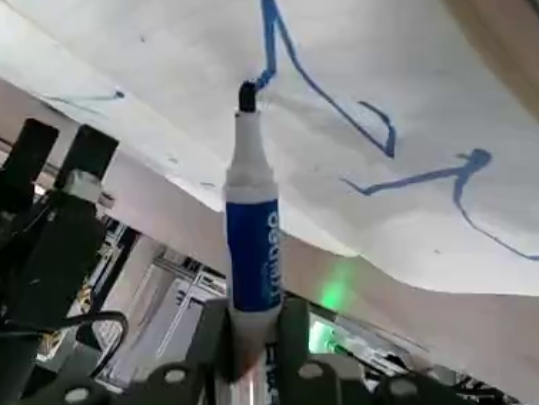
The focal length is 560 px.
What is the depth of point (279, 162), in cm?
18.3
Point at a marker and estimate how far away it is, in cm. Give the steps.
Pixel: (252, 195)
Edge pixels: (231, 275), (281, 274)
Apparent size = sqrt((281 - 231)**2 + (275 - 274)**2) = 50 px
Real size ~ 1.2 cm
Depth = focal length * real size / apparent size = 560 * 1.2 / 50 = 13.4 cm
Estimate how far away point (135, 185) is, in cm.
51.8
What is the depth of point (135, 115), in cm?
20.1
